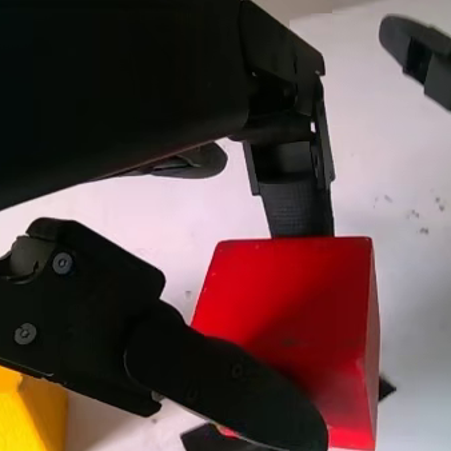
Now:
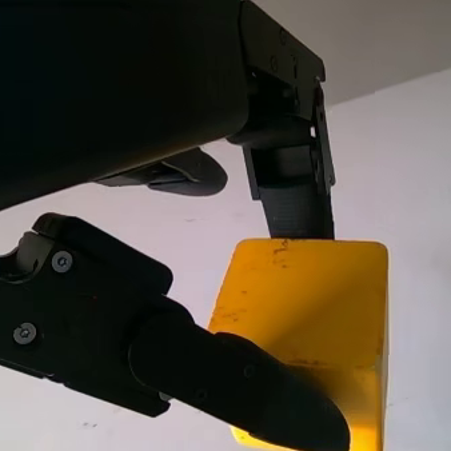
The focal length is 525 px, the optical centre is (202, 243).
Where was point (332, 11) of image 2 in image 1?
out of view
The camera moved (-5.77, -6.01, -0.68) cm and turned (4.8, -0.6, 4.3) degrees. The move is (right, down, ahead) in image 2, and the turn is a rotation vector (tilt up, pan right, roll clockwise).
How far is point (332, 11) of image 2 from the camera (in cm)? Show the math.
Match in image 1: out of view, so can't triangulate
Estimated depth ≈ 60.6 cm
